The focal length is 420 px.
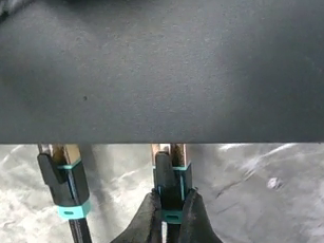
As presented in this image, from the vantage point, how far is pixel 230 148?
0.147 meters

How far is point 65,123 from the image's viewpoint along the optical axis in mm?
132

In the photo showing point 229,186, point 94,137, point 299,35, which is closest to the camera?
point 299,35

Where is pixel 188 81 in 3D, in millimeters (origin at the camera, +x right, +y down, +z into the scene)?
(8, -11, 120)

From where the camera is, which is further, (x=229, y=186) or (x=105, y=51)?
(x=229, y=186)

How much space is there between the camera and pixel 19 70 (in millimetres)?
129

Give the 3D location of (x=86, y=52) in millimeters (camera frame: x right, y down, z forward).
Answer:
(-21, -20, 122)

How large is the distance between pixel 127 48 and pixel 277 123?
0.048 metres

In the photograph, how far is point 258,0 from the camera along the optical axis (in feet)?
0.354

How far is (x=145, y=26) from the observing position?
0.116 meters

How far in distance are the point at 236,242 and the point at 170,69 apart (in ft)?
0.262

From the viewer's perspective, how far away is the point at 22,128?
136 millimetres

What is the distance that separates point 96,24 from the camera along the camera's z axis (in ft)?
0.391

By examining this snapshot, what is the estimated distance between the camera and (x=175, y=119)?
12.5 centimetres

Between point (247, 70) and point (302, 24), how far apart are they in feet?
0.061

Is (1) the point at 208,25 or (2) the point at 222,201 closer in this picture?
(1) the point at 208,25

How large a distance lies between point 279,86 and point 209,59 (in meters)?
0.021
